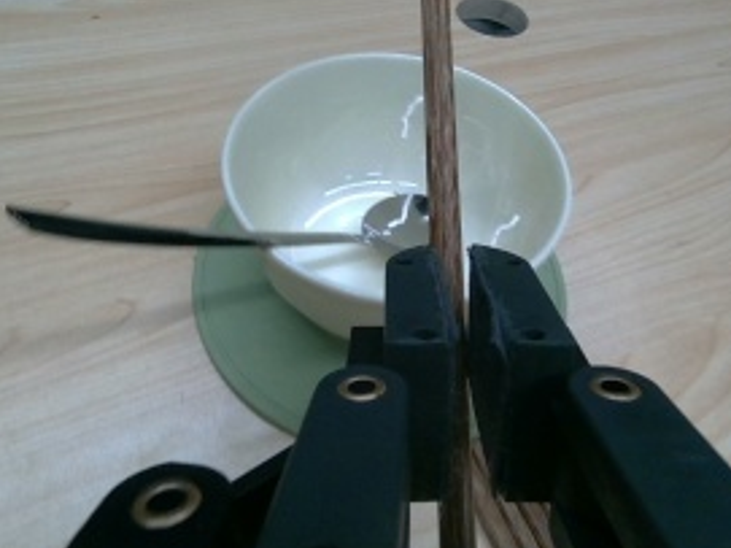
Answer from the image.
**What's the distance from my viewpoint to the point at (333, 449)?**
6.6 centimeters from the camera.

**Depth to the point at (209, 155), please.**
It's 35.4 centimeters away.

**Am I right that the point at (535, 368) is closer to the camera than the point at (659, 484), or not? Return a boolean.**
False

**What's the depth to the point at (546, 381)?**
Looks like 8.2 centimeters.

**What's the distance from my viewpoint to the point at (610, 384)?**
Maybe 7.5 centimeters.

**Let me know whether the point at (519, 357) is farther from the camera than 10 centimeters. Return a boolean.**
False

